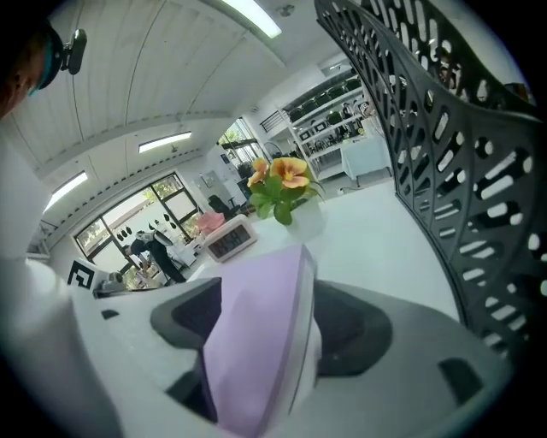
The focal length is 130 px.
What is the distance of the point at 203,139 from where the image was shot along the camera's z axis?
3669 mm

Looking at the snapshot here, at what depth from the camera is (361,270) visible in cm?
11.5

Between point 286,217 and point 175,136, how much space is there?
309.1cm

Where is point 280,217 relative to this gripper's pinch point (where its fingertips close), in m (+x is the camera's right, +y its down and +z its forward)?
(0.026, -0.054, 0.058)

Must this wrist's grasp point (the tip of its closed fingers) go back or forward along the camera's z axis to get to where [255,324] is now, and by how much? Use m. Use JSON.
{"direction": "back", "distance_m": 0.021}

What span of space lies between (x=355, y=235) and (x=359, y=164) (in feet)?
6.359

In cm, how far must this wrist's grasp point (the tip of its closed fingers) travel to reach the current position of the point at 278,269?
2.9

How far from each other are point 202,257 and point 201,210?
1.846 metres

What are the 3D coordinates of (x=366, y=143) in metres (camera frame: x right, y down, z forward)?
(1.329, -1.003, 1.311)

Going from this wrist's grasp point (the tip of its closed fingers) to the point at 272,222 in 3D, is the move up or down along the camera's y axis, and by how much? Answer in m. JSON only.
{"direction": "up", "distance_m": 0.041}

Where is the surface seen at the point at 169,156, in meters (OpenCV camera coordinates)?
(-2.945, -1.894, 3.180)

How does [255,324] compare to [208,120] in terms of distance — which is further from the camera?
[208,120]

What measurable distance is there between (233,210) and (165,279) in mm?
2723

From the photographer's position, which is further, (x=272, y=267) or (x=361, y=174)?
(x=361, y=174)

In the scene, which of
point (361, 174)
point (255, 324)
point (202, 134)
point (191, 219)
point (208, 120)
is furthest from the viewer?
point (191, 219)

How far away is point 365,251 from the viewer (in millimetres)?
130

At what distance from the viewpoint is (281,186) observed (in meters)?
0.149

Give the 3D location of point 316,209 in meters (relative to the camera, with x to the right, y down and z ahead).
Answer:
(0.077, -0.015, 0.189)

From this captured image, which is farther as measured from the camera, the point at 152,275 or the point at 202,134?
the point at 202,134

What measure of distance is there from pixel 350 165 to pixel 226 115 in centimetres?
333.0

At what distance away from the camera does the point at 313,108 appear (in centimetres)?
191.1

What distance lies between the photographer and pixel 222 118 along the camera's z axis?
280.8 centimetres

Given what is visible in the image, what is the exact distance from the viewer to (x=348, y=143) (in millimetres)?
1603

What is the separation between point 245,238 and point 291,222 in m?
0.158

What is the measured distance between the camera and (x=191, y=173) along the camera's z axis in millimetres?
3860

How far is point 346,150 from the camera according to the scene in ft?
4.872

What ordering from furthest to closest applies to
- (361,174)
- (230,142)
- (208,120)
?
(230,142), (208,120), (361,174)
